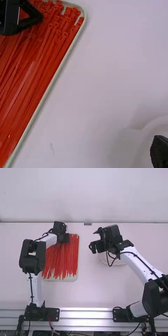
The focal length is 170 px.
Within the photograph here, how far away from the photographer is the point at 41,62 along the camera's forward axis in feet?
1.010

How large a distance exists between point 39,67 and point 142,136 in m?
0.204

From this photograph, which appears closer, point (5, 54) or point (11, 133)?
point (11, 133)

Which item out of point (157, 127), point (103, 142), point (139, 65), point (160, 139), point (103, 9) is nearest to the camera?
point (160, 139)

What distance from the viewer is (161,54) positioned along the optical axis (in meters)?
0.283

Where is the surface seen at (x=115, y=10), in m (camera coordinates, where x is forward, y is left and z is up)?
(0.320, -0.059, 0.137)

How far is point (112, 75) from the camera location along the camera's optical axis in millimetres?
288

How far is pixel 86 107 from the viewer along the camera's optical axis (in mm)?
283

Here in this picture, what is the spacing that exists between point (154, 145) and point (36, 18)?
0.952 feet

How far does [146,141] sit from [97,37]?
0.191 metres

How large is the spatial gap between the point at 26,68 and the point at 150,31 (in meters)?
0.231

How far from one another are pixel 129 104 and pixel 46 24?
0.707 ft

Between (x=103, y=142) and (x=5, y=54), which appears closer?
(x=103, y=142)

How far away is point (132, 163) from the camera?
0.698 ft

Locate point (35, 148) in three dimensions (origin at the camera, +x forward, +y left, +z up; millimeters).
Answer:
(280, 84, -111)

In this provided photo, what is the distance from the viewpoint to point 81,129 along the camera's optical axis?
0.901ft

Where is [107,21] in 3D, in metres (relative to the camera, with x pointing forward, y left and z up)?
(0.318, -0.043, 0.118)

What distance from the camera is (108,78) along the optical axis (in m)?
0.289

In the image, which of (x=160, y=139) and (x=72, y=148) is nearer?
(x=160, y=139)

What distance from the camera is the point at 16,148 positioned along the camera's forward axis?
10.90 inches

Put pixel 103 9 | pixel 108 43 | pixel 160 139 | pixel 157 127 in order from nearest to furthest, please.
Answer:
pixel 160 139 < pixel 157 127 < pixel 108 43 < pixel 103 9

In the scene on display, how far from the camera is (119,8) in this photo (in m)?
0.320

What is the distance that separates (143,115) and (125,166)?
85 millimetres
